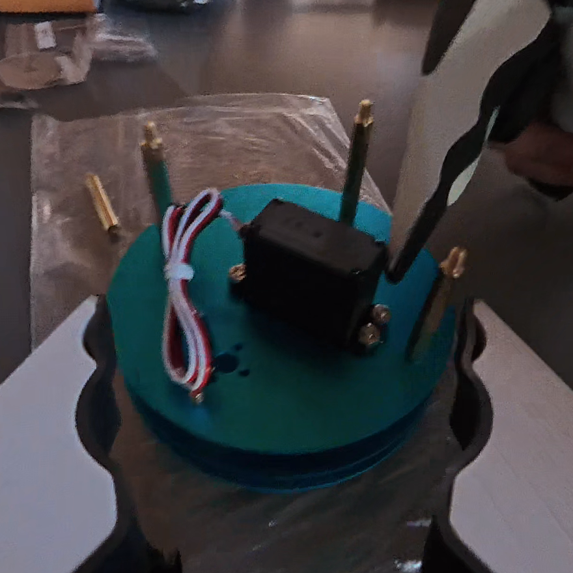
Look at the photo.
Give the depth of the teal disc seen at (278, 415) relative to the camera. No need to be exact.
=> around 6 inches
Tell me if the surface at (335, 319) is beyond 10 inches from the camera.
=> no
How far does the black servo seen at (308, 270) lie from the point of view of this shot? No need to be exact.
=> around 6 inches
Between the surface at (64, 79) and the surface at (508, 243), which is nearer the lens?
=> the surface at (508, 243)
How far from the camera would you say the surface at (105, 131) is? No need to be exact.
=> around 12 inches
Measure the straight-line distance from the surface at (64, 79) to the surface at (335, 319). No need to be exact.
=> around 11 inches
Estimate how far the surface at (105, 131) lies from the black servo seen at (308, 270) in the physical scene. No need to be exact.
=> around 8 inches
